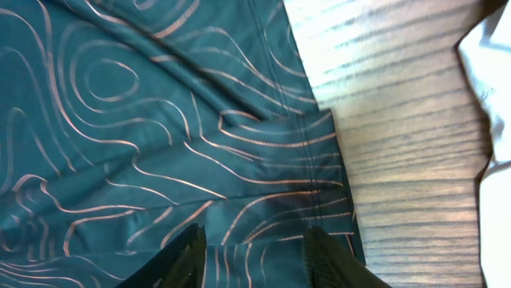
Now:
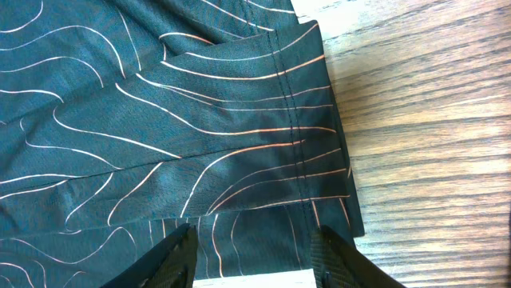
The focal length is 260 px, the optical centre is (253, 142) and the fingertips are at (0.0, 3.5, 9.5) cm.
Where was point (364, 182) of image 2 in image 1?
[365, 223]
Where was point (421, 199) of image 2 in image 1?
[410, 239]
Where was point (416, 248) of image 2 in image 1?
[408, 280]
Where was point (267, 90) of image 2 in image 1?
[295, 153]
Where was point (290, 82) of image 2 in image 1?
[311, 149]
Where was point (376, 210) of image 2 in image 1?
[375, 246]
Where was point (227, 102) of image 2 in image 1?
[265, 160]
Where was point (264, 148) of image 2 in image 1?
[291, 194]
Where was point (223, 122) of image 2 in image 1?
[260, 174]
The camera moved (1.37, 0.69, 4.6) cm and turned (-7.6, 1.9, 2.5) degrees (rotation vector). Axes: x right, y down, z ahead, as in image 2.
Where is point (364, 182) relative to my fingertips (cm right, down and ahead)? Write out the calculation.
Same point in image 1: (365, 223)
Lens distortion: small, but the shift is too small to rely on once the turn is undone
Estimated depth ≈ 12.4 cm
Right of the camera = (x − centre x) × depth ÷ focal length = (364 − 253) × 12.4 ÷ 260 = 5.3 cm
Down from the camera = (y − centre y) × depth ÷ focal length = (182 − 142) × 12.4 ÷ 260 = 1.9 cm
Offset = (right, down, depth) − fingertips = (5.3, 1.9, 12.4) − (0.0, 3.5, 9.5) = (5.3, -1.6, 2.9) cm
Would closing now pinch that exact spot? no
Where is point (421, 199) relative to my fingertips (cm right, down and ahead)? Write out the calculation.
Same point in image 1: (410, 239)
Lens distortion: small
Corrected for the turn = (410, 239) rotated by (7.6, -1.9, -2.5) degrees = (396, 194)
Parallax in x = 396 − 421 = -25 px
Pixels from centre = 396 − 253 = 143 px
Depth = (focal length × move right − pixels from centre × move ahead) ÷ parallax = (260 × 1.37 − 143 × 4.6) ÷ (-25) = (356.2 − 657.8) ÷ (-25) = -301.6 ÷ (-25) = 12.1 cm
Right of the camera = (x − centre x) × depth ÷ focal length = (421 − 253) × 12.1 ÷ 260 = 7.8 cm
Down from the camera = (y − centre y) × depth ÷ focal length = (199 − 142) × 12.1 ÷ 260 = 2.7 cm
Offset = (right, down, depth) − fingertips = (7.8, 2.7, 12.1) − (0.0, 3.5, 9.5) = (7.8, -0.8, 2.6) cm
Would closing now pinch that exact spot? no
